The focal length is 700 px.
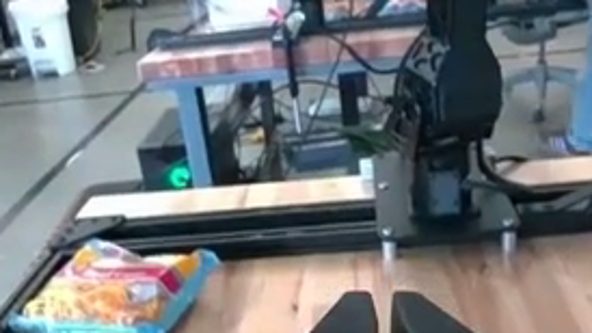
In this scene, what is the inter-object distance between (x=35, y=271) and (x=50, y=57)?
524.4 centimetres

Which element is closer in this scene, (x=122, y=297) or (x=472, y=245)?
(x=122, y=297)

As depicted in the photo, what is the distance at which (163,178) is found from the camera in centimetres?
220.8

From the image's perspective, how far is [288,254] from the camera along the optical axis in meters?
0.66

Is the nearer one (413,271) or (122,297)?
(122,297)

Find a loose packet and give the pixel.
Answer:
(113, 290)

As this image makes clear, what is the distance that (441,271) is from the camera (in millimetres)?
594

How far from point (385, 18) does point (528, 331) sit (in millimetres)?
1343

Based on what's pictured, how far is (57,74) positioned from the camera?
18.657 feet

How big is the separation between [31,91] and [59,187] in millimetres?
2100

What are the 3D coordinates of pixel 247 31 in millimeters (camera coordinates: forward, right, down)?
(1831, -122, -344)

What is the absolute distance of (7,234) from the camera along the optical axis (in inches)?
118.64

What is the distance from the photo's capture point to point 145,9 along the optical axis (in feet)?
19.41

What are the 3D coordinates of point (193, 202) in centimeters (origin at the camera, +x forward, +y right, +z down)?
(79.3, -11.4, 4.1)

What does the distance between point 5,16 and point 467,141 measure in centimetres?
579.9

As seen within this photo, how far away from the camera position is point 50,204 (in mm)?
3283

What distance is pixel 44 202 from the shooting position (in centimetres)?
331.9

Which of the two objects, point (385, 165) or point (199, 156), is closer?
point (385, 165)
